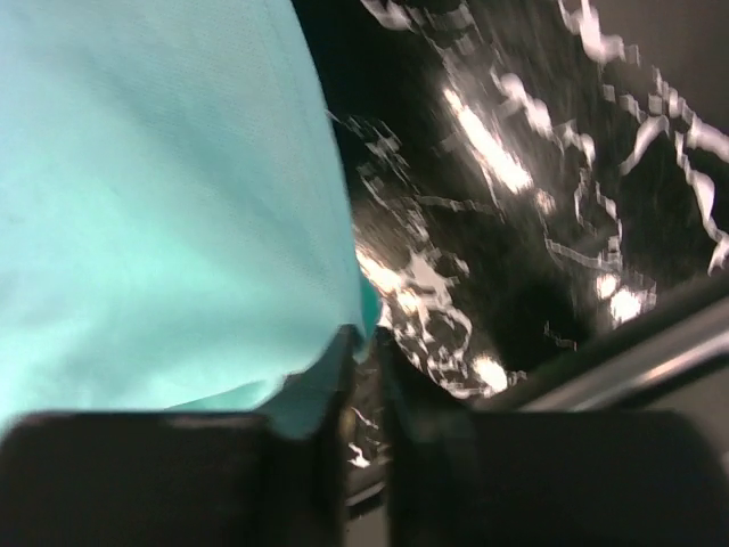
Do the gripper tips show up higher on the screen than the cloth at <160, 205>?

no

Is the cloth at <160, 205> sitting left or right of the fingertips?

left

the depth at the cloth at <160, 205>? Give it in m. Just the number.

0.183

